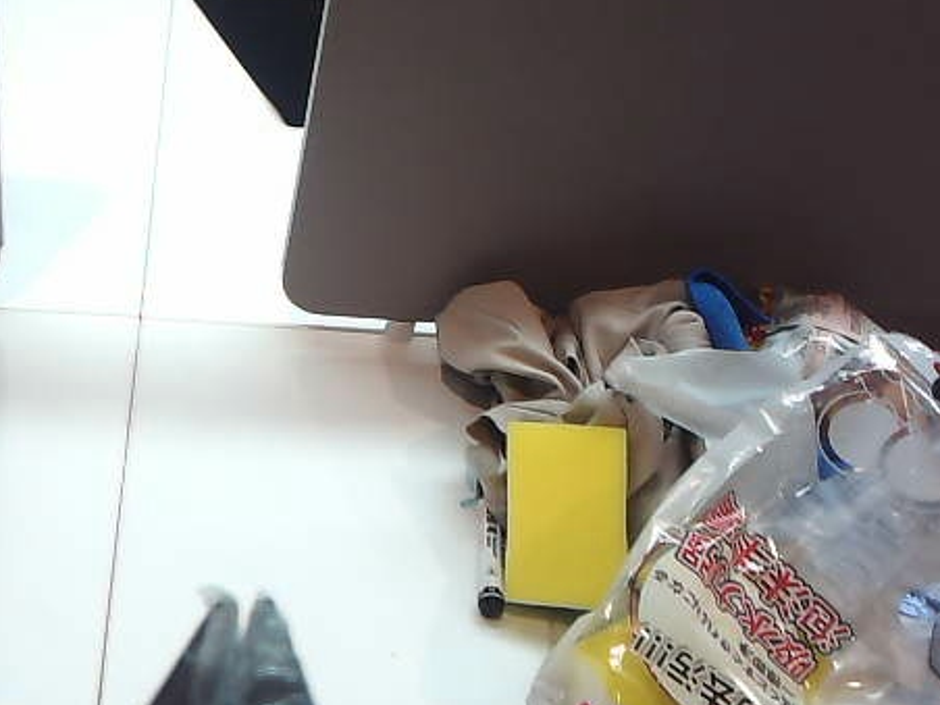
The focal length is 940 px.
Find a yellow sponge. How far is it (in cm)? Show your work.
Position in the image: (566, 468)
Edges: (564, 606), (567, 425)
Size in pixels = √((567 − 564)² + (606 − 425)²) = 181 px
Real size ≈ 10.1 cm
Depth = focal length × real size / size in pixels = 940 × 10.1 / 181 = 52.5 cm
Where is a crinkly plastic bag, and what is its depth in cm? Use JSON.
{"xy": [747, 629], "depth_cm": 46.6}
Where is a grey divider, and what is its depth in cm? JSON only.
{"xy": [570, 98], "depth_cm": 61.6}
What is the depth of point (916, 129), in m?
0.635
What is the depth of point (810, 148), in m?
0.642
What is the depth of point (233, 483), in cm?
60.3
